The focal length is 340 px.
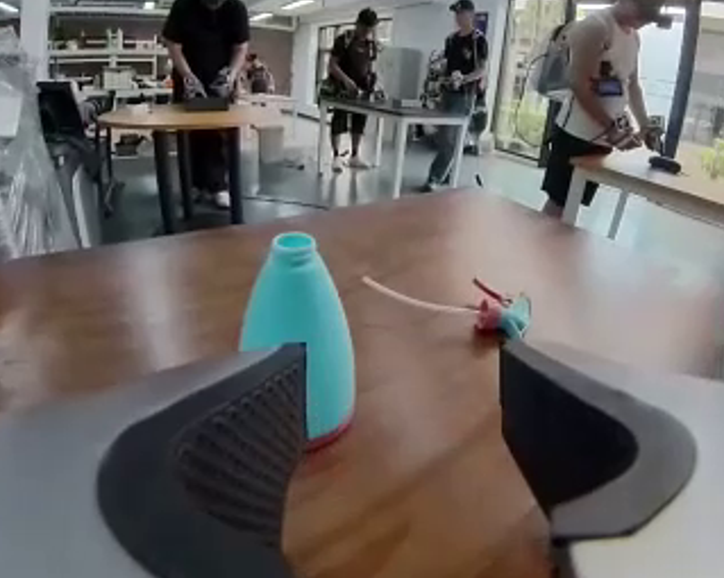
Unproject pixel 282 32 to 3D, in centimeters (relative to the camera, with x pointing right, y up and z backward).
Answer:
(-171.1, 476.4, -531.5)

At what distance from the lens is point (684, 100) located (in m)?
2.370

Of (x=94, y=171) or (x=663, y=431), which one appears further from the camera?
(x=94, y=171)

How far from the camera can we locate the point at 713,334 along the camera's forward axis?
0.313 metres

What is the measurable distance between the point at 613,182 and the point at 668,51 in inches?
132.37

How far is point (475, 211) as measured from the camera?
25.09 inches

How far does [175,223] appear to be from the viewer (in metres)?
1.748

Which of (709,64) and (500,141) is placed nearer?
(709,64)

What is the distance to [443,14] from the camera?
4.056m

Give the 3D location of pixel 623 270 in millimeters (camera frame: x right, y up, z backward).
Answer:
(400, 4, -452)

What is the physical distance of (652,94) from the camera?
8.545ft

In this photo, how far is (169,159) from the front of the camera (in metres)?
1.556

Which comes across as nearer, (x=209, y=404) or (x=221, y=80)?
(x=209, y=404)

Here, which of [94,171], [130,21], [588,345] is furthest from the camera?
[130,21]

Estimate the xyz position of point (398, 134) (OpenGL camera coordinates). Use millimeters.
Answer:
(247, 1094, -2264)

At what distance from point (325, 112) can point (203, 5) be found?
1.546 metres

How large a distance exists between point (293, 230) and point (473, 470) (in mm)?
402

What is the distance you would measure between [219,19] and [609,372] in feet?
7.863

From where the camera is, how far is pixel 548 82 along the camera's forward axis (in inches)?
50.42

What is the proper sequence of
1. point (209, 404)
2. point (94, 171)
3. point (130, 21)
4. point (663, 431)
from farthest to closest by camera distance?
point (130, 21), point (94, 171), point (209, 404), point (663, 431)

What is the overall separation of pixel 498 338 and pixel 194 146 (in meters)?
2.365

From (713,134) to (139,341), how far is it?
186.10 inches

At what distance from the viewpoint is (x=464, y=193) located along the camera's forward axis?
0.729m
